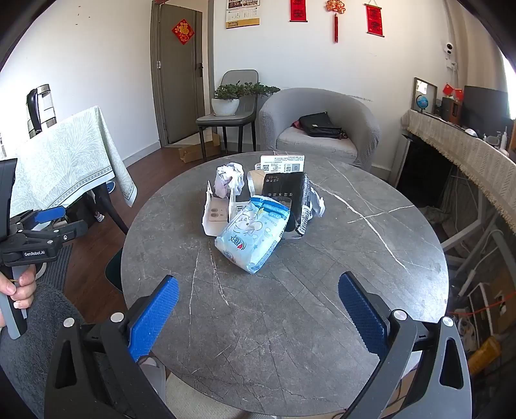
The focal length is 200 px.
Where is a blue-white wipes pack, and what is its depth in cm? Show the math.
Location: (251, 236)
Opposite edges: (232, 261), (276, 201)
Span in the image = √((276 − 232)² + (261 − 201)²) = 74 px
Real span ≈ 7.6 cm
Distance from the camera = focal length × real span / span in the image = 200 × 7.6 / 74 = 20.5 cm
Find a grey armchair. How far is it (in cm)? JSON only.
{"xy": [287, 105], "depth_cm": 121.0}
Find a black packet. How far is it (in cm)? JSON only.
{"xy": [289, 190], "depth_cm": 21.5}
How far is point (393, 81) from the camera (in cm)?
100.5
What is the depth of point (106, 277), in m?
0.426
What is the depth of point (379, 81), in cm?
106.0
